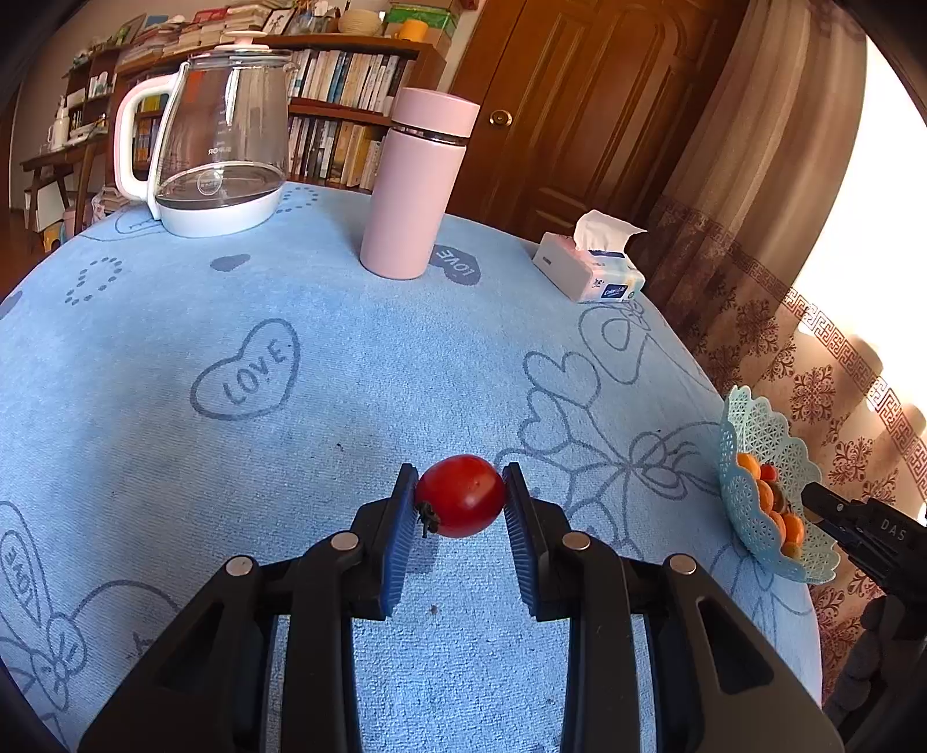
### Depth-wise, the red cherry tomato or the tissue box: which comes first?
the red cherry tomato

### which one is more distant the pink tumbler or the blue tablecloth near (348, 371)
the pink tumbler

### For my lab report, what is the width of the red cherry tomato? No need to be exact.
about 3 cm

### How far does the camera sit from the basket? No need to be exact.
about 29 cm

